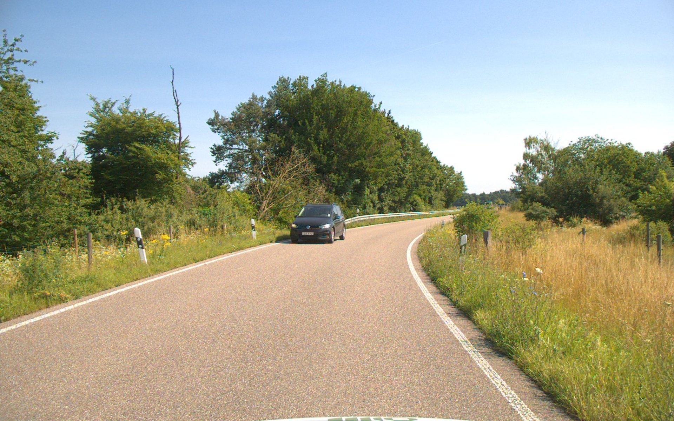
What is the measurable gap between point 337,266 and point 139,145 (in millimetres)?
17209

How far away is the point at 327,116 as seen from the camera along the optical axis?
48847 mm

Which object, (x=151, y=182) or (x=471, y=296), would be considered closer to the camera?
(x=471, y=296)

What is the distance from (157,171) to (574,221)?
30.1 m

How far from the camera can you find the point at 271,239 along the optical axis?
78.2ft

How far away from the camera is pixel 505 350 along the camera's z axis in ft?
20.0

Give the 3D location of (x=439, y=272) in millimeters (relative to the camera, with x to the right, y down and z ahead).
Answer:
(2059, 1320, 12037)

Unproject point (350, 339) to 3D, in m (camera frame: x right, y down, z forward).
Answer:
(0.09, 1.44, 6.47)

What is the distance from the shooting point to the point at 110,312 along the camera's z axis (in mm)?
7945

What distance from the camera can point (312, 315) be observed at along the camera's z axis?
7.87 m

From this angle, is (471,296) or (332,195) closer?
(471,296)

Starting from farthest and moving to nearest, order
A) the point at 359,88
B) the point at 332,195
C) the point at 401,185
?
the point at 401,185 > the point at 359,88 > the point at 332,195

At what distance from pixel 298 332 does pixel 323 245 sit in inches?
601

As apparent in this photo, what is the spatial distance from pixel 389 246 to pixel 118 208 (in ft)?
44.8

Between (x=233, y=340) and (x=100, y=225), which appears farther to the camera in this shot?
(x=100, y=225)

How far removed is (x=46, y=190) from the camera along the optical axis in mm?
23672

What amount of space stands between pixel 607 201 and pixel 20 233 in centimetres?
4042

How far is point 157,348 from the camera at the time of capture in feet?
19.7

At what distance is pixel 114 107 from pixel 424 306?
27.7 meters

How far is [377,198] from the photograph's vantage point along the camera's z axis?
5910 centimetres

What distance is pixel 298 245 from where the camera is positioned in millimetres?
22232

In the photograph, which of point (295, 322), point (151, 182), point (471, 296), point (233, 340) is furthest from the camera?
point (151, 182)

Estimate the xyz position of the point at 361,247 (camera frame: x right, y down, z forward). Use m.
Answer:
(0.69, 1.46, 21.17)
